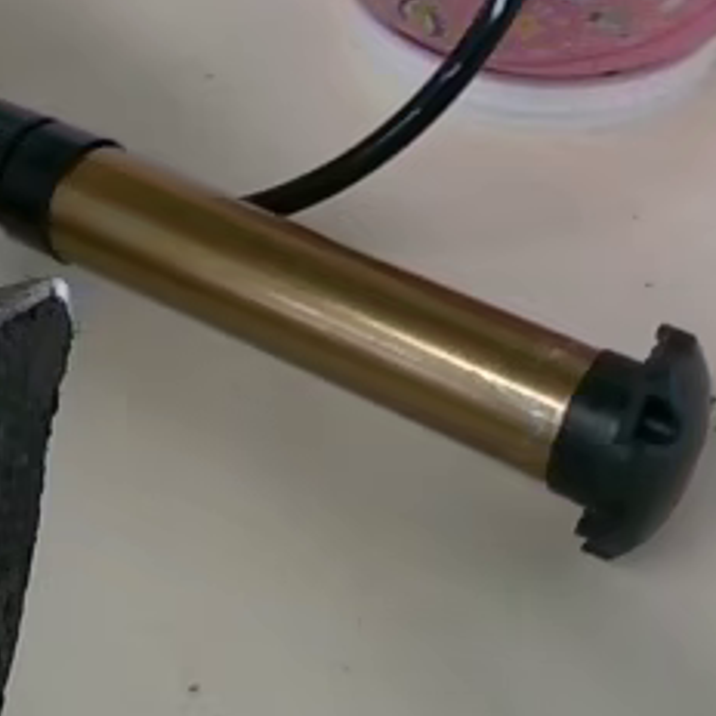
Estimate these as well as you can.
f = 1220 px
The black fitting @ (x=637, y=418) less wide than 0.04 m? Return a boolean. true
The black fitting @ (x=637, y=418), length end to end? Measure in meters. 0.045 m
